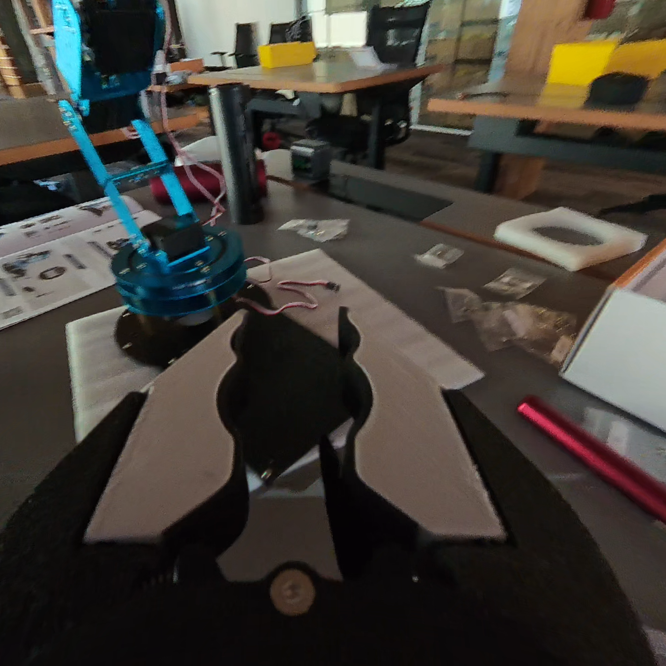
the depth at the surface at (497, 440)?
Depth: 8.3 centimeters.
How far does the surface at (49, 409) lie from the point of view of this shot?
It's about 29.2 centimeters away.
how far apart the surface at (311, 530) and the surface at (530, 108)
127.2 centimeters or so.
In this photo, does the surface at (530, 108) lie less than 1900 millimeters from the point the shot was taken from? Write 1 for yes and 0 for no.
1
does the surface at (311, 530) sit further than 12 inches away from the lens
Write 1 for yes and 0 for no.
0
